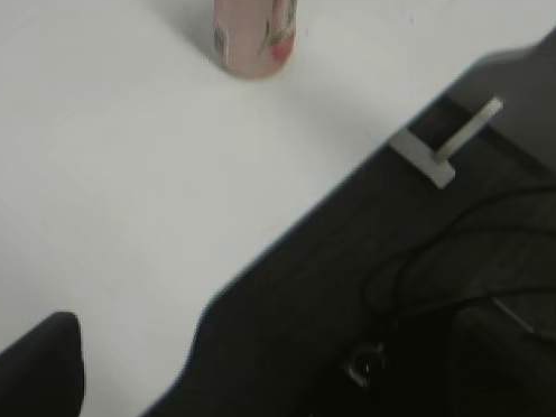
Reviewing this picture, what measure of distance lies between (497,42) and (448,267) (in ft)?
2.438

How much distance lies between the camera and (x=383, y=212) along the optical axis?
3.775 ft

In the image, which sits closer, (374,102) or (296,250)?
(374,102)

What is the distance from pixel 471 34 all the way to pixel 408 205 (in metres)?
0.744

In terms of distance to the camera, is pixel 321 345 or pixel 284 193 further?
pixel 321 345

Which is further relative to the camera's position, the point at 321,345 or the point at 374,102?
the point at 321,345

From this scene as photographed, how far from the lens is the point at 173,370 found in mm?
318

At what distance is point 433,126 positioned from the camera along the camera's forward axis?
123.4 centimetres

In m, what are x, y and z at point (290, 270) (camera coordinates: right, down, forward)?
(0.025, 0.121, 1.082)

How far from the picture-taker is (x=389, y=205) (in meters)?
1.157

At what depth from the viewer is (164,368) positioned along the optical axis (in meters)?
0.318

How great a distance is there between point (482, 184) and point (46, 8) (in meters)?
0.995

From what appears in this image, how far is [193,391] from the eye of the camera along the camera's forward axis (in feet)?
3.214

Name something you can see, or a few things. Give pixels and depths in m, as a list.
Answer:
- white bracket (451,140): 1.164 m

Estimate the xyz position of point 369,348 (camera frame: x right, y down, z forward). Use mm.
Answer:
(167, 256, 1033)

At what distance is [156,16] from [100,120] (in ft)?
0.335

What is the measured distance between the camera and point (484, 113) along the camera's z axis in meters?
1.132

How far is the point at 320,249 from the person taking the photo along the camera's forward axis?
1.105 metres
